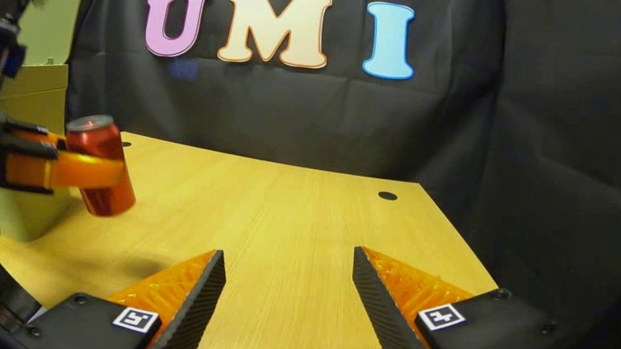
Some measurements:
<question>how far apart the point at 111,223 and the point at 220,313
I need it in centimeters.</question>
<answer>About 26.7 cm, straight-line.</answer>
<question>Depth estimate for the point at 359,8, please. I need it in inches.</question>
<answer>About 28.3 in.</answer>
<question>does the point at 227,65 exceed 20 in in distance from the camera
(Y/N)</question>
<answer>Y</answer>
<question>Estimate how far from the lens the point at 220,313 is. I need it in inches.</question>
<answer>Estimated at 10.2 in.</answer>
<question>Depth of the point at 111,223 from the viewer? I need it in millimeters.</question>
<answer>About 360 mm from the camera.</answer>
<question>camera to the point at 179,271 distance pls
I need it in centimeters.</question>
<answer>It's roughly 11.8 cm from the lens.</answer>
